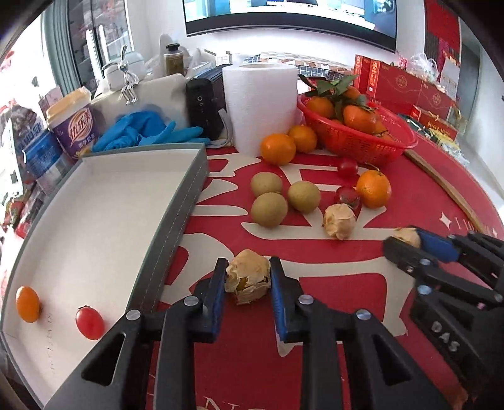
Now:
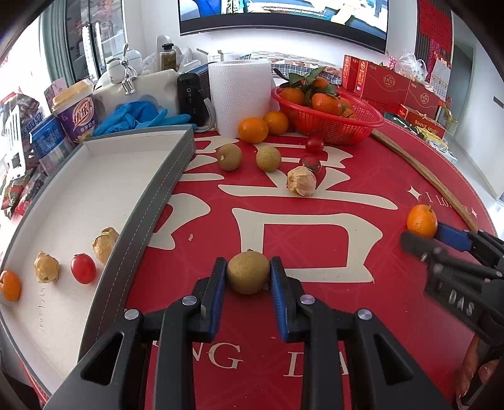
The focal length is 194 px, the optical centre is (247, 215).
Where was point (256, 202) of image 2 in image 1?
[288, 247]
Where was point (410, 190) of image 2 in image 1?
[441, 217]
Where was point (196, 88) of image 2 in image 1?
[208, 96]
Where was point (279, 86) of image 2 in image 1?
[304, 94]
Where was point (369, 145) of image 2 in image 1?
[399, 164]
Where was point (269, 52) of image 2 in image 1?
[279, 52]
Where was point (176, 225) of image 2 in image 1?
[193, 278]
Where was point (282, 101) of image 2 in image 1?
[310, 114]
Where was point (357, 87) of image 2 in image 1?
[370, 88]
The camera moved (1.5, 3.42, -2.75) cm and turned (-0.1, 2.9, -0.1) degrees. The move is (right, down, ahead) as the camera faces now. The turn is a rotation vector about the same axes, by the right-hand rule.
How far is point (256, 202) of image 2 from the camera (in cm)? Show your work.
Match in image 1: (288, 247)
Lens distortion: small
Corrected for the turn = (288, 247) rotated by (0.1, -2.9, 0.1) degrees = (278, 246)
Disparity in y = 246 - 202 = 44 px
Pixels from centre = 246 - 215 = 31 px
Depth = (focal length * move down - pixels from centre * move ahead) / disparity = (194 * 3.42 - 31 * (-2.75)) / 44 = (663.48 - (-85.25)) / 44 = 748.73 / 44 = 17.0 cm
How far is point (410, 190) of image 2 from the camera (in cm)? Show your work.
Match in image 1: (441, 217)
Lens distortion: too large to triangulate
Depth by eye ≈ 17.8 cm
